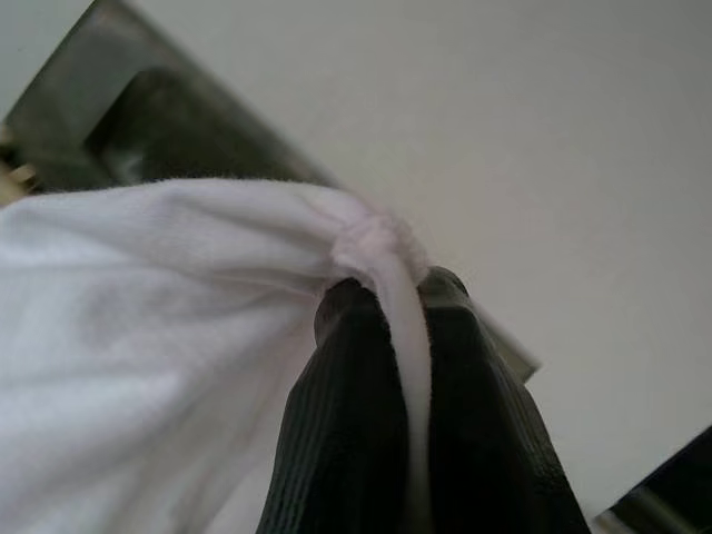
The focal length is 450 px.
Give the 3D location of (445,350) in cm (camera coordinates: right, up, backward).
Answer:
(1.2, -1.2, -6.1)

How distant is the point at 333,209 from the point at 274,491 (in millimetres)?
43

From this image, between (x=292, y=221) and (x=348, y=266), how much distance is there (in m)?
0.013

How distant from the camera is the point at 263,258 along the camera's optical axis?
0.267 feet

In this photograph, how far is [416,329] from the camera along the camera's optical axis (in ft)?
0.205

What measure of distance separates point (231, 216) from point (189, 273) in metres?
0.014

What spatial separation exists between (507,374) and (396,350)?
0.049 ft

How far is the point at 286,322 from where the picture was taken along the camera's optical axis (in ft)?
0.299

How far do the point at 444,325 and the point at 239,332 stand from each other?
0.044 m

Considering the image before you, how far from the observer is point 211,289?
0.086 m

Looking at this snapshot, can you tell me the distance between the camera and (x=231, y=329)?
89 mm

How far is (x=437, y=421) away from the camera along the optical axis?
0.057 metres

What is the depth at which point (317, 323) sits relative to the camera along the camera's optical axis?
0.235ft

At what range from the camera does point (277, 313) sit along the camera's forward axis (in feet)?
0.297

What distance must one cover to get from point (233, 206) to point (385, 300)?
0.032m

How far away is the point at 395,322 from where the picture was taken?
6.3 centimetres

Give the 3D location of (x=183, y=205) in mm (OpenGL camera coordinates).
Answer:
(-30, 10, -78)

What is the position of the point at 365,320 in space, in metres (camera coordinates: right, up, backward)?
(0.001, -0.008, -0.064)
